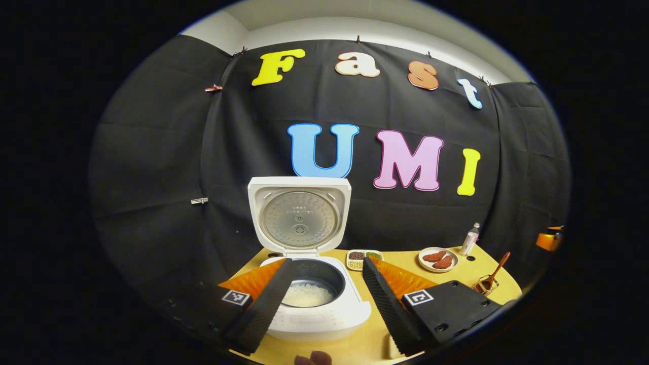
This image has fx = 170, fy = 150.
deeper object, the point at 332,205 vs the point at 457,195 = the point at 457,195
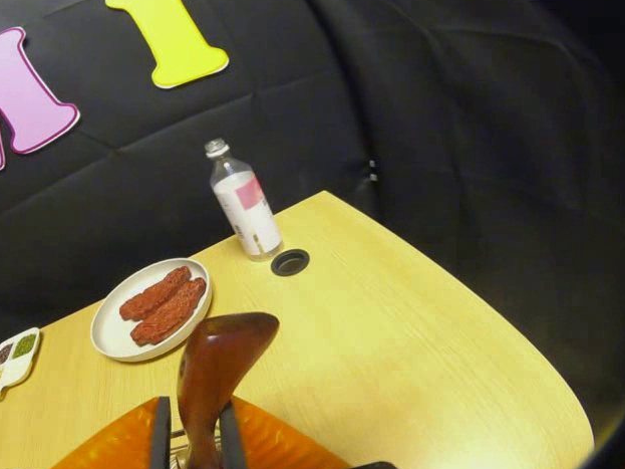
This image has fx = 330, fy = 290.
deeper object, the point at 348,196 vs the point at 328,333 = the point at 348,196
